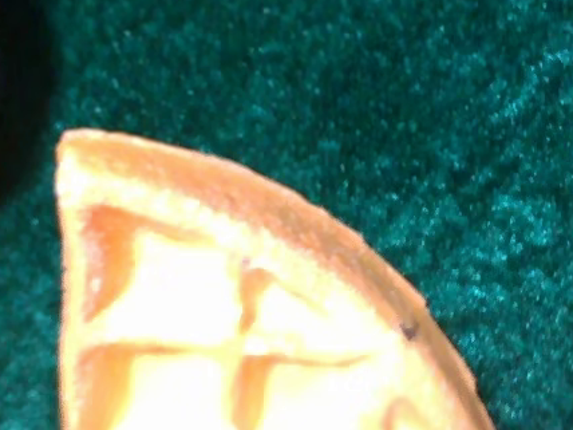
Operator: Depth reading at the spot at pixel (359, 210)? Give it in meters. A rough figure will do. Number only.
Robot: 0.16
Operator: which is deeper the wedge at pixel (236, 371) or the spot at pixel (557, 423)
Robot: spot at pixel (557, 423)
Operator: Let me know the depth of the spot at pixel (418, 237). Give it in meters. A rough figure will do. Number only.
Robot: 0.16
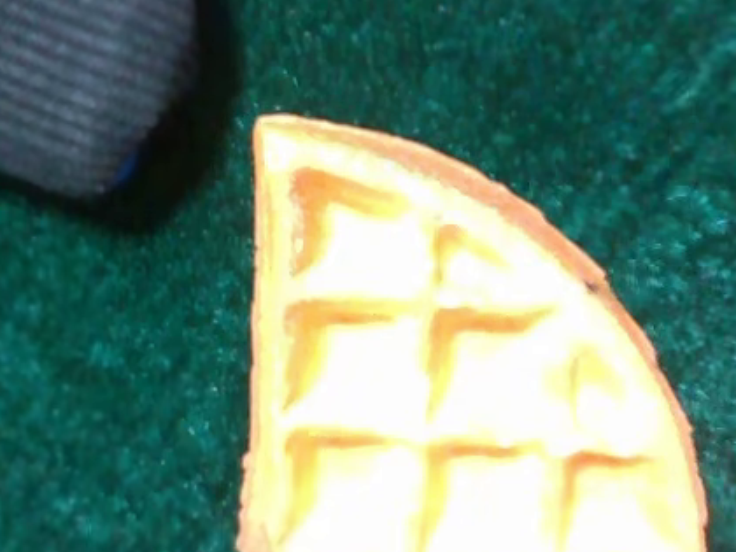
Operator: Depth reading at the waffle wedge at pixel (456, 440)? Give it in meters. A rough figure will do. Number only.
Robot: 0.18
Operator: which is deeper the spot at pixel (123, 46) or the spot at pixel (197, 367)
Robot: spot at pixel (197, 367)
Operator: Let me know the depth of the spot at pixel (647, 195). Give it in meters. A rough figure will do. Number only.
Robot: 0.21
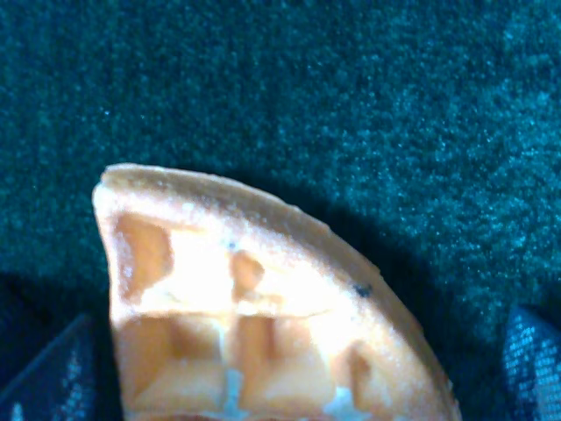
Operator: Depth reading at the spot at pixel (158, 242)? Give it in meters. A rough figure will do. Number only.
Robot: 0.11
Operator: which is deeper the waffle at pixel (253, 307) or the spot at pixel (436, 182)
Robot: spot at pixel (436, 182)
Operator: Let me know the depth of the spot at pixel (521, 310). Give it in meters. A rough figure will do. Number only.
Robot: 0.13
